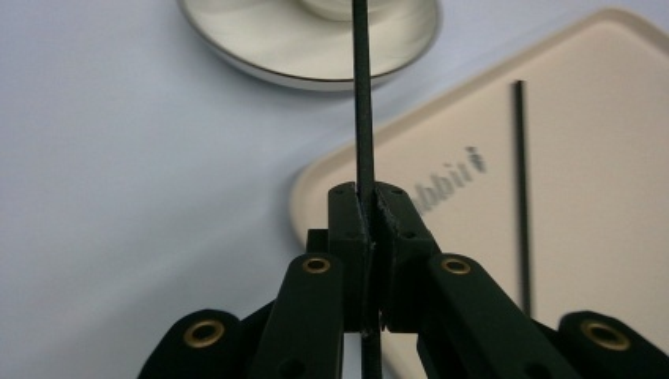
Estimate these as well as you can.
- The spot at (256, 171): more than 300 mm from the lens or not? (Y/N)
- N.
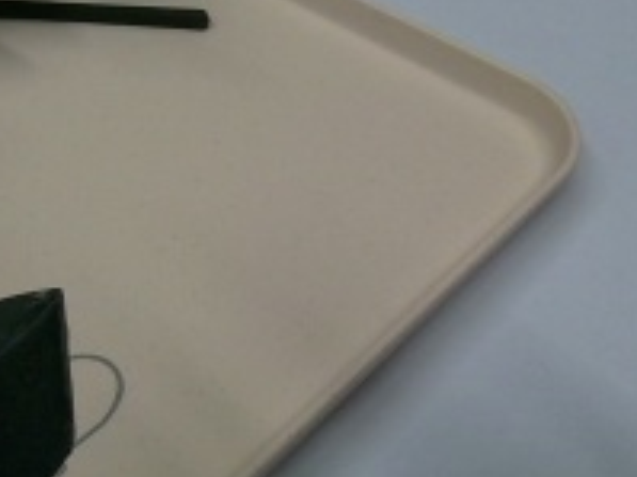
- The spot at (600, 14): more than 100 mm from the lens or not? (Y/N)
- Y.
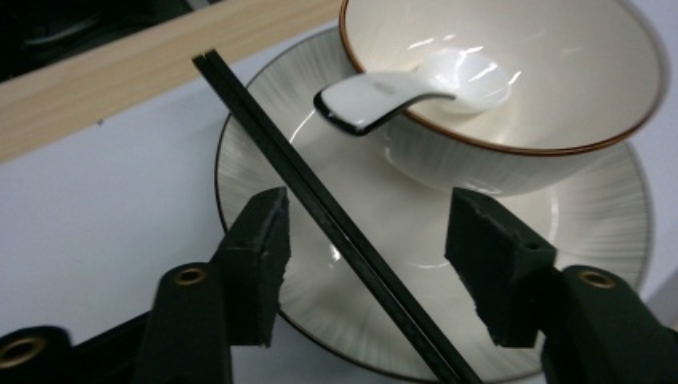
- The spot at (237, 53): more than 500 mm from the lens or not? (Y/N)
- N.
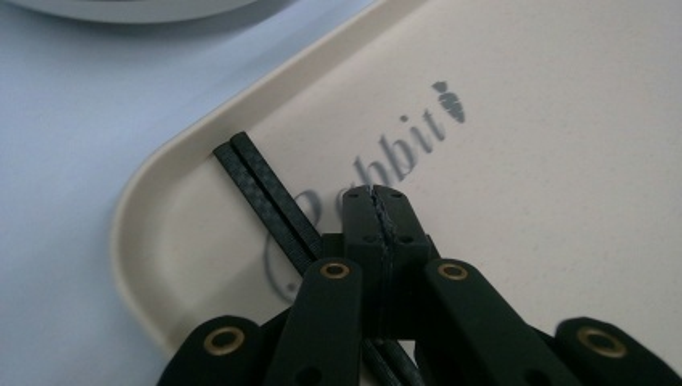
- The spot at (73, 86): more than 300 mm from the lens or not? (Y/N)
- N.
